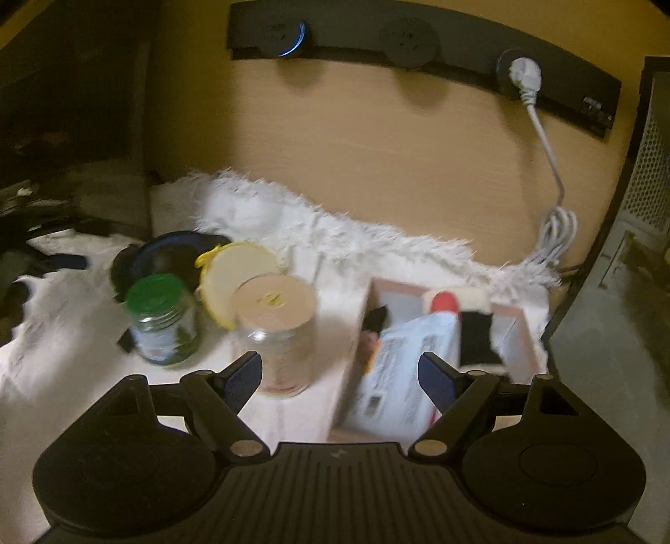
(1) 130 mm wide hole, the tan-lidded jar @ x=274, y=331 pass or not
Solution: Yes
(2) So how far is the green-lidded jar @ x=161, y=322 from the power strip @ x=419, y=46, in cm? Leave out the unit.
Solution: 37.2
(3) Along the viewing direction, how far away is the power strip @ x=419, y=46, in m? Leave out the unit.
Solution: 0.241
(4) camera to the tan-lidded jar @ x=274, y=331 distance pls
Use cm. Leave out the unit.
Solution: 23.1
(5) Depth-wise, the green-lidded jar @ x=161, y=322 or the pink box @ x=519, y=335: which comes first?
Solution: green-lidded jar
